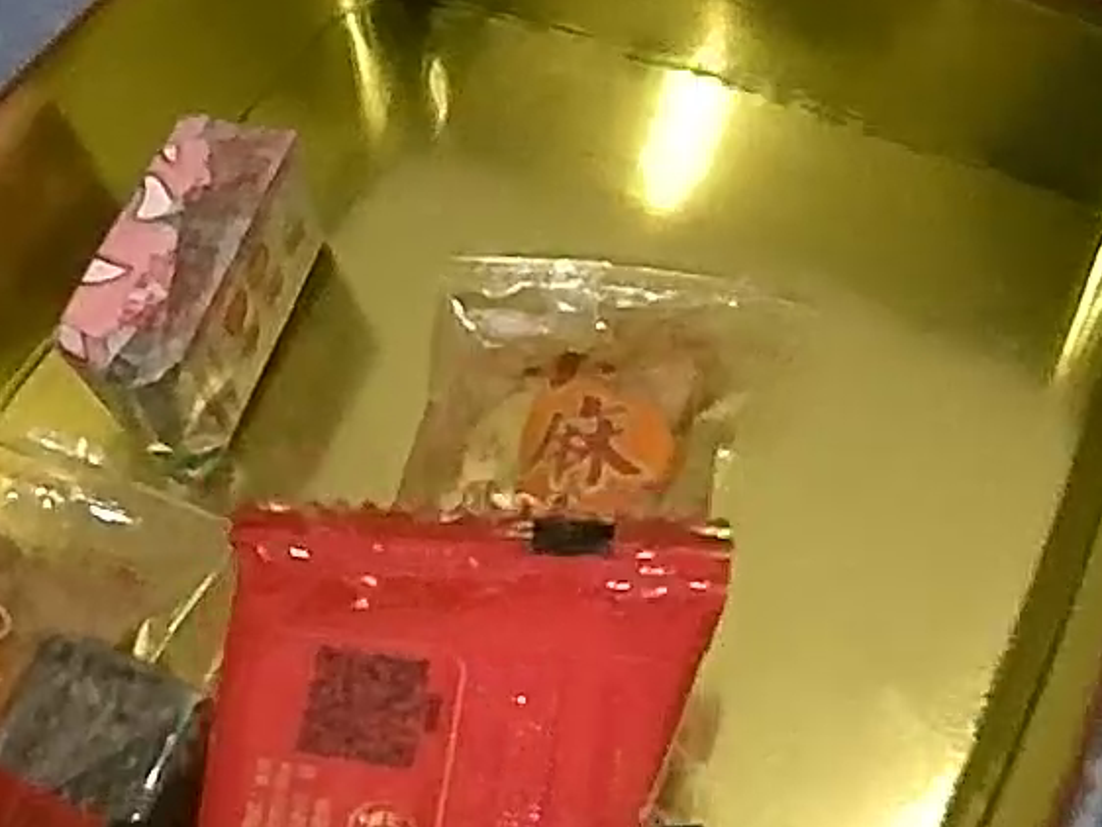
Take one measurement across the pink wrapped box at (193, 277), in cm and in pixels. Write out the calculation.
Real span ≈ 3.2 cm
Endpoints: (105, 233), (284, 322)
Apparent span = sqrt((284 - 105)^2 + (322 - 233)^2) = 200 px
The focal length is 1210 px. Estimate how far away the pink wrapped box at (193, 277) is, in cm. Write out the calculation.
Depth = focal length * real span / apparent span = 1210 * 3.2 / 200 = 19.4 cm
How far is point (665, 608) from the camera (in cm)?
12.5
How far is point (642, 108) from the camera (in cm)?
21.5
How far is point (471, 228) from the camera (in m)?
0.208
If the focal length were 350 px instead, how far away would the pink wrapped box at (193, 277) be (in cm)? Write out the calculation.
Depth = focal length * real span / apparent span = 350 * 3.2 / 200 = 5.6 cm
